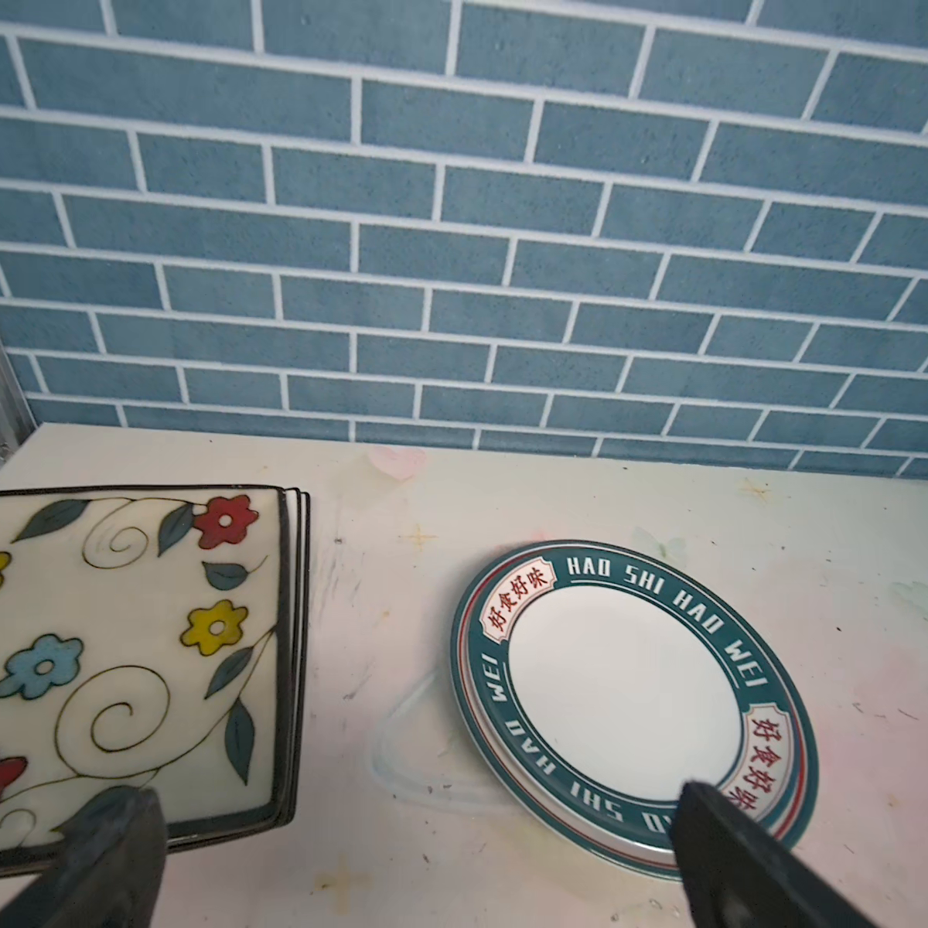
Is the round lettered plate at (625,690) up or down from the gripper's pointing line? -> down
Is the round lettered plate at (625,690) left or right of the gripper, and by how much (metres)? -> right by 0.131
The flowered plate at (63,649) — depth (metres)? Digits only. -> 0.266
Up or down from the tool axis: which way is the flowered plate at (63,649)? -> down
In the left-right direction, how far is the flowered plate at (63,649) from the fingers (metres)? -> left by 0.178
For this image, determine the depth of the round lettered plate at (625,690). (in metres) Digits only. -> 0.320
